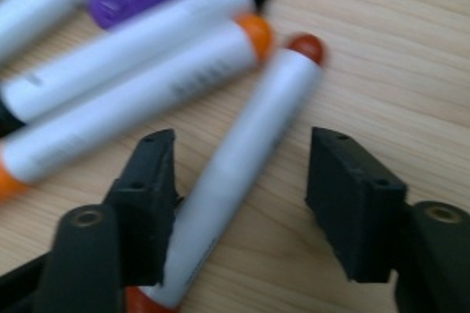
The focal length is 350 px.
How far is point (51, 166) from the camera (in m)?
0.100
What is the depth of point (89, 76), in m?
0.104
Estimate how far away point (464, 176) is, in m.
0.108
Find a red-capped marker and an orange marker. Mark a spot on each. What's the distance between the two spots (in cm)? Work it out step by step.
Red-capped marker: at (238, 171), depth ≈ 9.8 cm
Orange marker: at (117, 109), depth ≈ 10.1 cm
Difference across the image ≈ 3.9 cm
Depth difference = 10.1 − 9.8 = 0.3 cm
Distance = √(difference across the image² + depth difference²) = √(3.9² + 0.3²) = 3.9 cm
